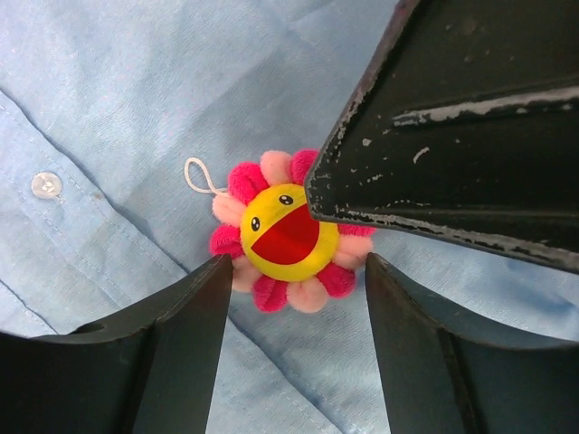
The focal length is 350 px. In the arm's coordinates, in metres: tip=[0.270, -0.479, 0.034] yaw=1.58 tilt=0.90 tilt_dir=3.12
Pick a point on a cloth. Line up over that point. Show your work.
Cloth: pixel (119, 89)
Going straight down, the gripper lands at: (296, 263)
Offset right in the image ≈ -0.077 m
Offset up in the image ≈ 0.076 m
Image right, in the arm's axes = (cos(yaw), sin(yaw)) = (cos(1.58), sin(1.58)) = (-0.009, 1.000)
Image up, in the arm's axes = (-sin(yaw), cos(yaw)) = (-1.000, -0.009)
Move = offset right × image right + offset up × image up = -0.077 × (-0.009, 1.000) + 0.076 × (-1.000, -0.009) = (-0.075, -0.078) m
New position = tip + move = (0.270, -0.479) + (-0.075, -0.078) = (0.195, -0.557) m
Distance to move = √((-0.075)² + (-0.078)²) = 0.108 m
Lined up to begin with (within 0.02 m)? 0.108 ≥ 0.02, so no
